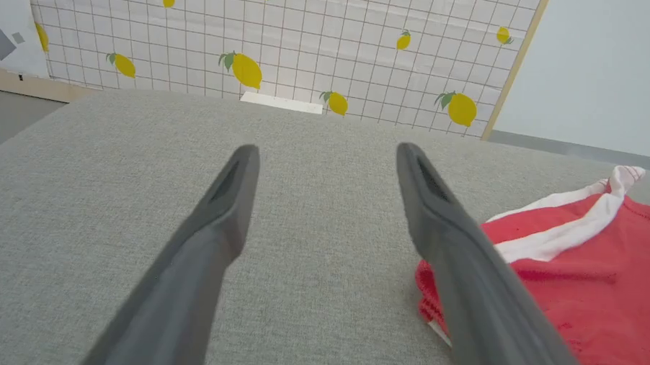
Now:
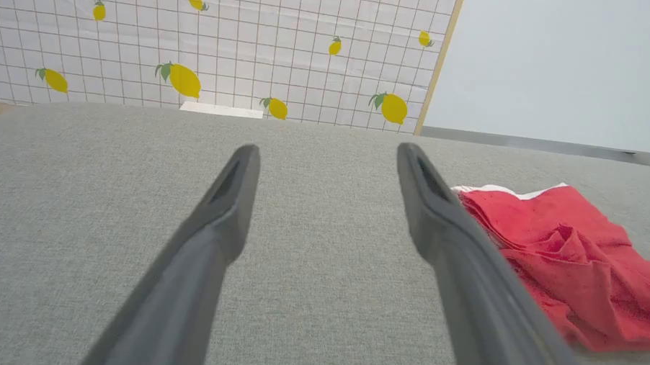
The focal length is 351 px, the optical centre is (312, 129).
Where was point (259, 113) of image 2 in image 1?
[319, 107]
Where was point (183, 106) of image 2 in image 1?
[243, 96]
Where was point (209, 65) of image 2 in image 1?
[272, 56]
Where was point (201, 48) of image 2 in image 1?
[265, 38]
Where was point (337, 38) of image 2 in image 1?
[407, 32]
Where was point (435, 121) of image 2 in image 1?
[505, 125]
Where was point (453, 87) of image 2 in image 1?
[528, 89]
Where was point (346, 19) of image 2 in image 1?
[418, 12]
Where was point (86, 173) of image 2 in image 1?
[166, 167]
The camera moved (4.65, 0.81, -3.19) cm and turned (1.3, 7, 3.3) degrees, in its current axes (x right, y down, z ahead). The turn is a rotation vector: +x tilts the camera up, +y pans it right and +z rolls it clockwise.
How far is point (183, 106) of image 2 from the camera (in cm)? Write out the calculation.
In image 1: (243, 96)
Lens distortion: small
Without the rotation = (243, 96) rotated by (-1.3, -7, -3.3) degrees = (196, 108)
Disparity in x = 196 - 183 = 13 px
Pixels from centre = 196 - 312 = -116 px
Depth = (focal length * move right - pixels from centre * move ahead) / disparity = (351 * 4.65 - (-116) * (-3.19)) / 13 = (1632.15 - 370.04) / 13 = 1262.11 / 13 = 97.1 cm
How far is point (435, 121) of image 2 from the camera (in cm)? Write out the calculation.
In image 1: (505, 125)
Lens distortion: small
Without the rotation = (505, 125) rotated by (-1.3, -7, -3.3) degrees = (452, 124)
Disparity in x = 452 - 435 = 17 px
Pixels from centre = 452 - 312 = 140 px
Depth = (focal length * move right - pixels from centre * move ahead) / disparity = (351 * 4.65 - 140 * (-3.19)) / 17 = (1632.15 - (-446.6)) / 17 = 2078.75 / 17 = 122.3 cm
